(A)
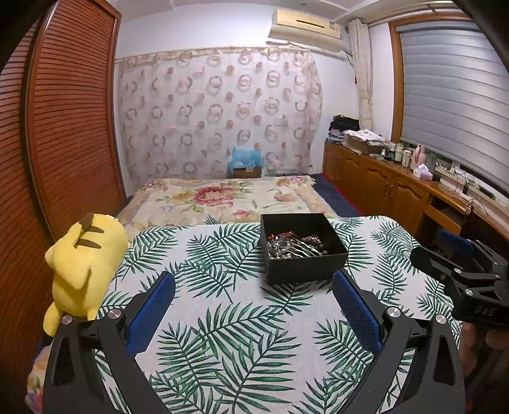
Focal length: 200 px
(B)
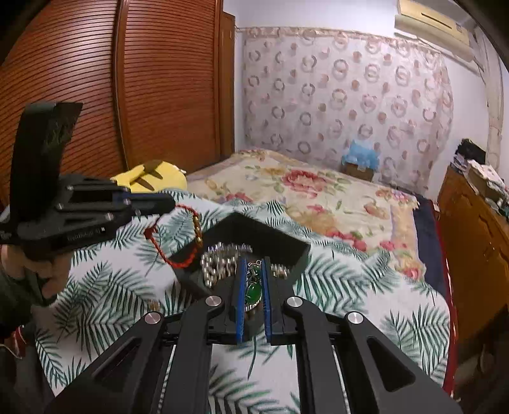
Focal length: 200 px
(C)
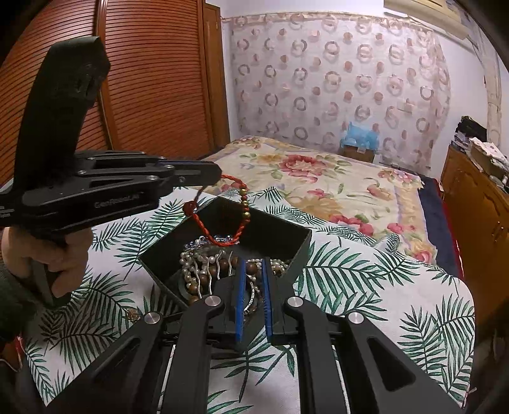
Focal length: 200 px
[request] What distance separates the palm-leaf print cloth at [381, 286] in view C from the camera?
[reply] Roughly 0.6 ft from the viewpoint.
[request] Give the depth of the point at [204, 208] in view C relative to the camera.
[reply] 0.8 ft from the camera.
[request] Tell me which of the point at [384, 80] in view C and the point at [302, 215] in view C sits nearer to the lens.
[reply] The point at [302, 215] in view C, I think.
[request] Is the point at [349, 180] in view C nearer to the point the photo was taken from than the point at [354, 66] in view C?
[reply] Yes
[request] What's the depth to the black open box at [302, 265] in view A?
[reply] Around 0.9 ft.
